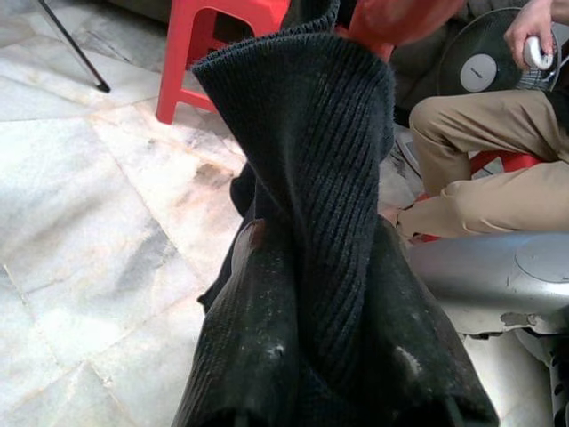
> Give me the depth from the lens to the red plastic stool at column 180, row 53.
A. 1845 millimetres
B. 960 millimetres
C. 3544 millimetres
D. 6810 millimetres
B
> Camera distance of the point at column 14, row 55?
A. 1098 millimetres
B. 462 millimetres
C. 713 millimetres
A
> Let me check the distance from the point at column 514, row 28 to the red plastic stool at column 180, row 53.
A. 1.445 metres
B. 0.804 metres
B
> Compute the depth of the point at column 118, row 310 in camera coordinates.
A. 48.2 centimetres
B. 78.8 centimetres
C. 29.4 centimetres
B
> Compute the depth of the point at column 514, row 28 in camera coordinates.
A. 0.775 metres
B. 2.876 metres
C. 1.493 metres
A
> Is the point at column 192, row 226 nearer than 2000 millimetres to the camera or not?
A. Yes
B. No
A
